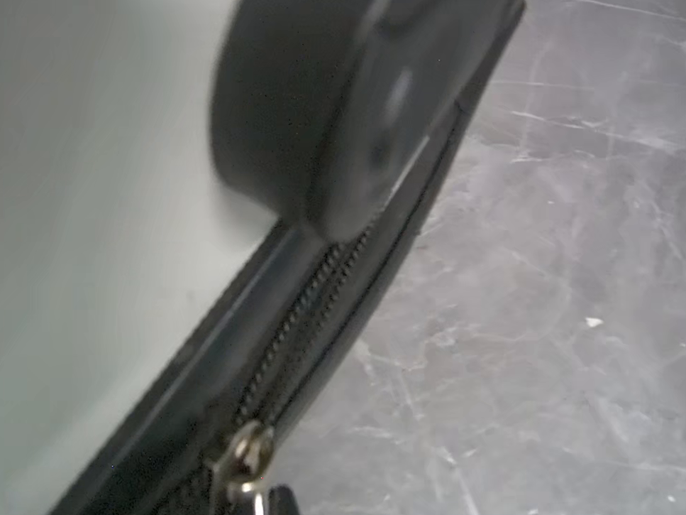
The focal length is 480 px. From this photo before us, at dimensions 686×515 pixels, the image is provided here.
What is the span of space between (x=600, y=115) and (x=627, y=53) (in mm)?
52

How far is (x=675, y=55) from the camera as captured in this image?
11.57 inches

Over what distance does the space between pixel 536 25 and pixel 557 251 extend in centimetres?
14.0

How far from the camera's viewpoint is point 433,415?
0.617 feet

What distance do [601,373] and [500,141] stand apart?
10.9cm

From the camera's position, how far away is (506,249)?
0.734 ft

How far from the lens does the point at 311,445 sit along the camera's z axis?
176mm

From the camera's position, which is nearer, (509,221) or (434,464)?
(434,464)

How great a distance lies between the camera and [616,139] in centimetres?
26.1

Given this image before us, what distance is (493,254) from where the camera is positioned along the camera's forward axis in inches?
8.73

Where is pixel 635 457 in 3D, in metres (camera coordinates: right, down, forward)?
(0.106, 0.069, 0.195)

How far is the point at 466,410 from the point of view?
0.627 feet

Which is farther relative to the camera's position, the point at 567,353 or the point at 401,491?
the point at 567,353

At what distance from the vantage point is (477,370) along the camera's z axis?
0.651 feet

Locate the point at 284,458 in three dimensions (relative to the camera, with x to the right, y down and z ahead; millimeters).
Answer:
(-23, 68, 173)

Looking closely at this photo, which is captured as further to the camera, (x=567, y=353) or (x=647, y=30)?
(x=647, y=30)

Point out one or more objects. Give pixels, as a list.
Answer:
- slider [244,464]
- black wheel [354,31]

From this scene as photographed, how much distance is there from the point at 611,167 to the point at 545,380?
4.43 inches
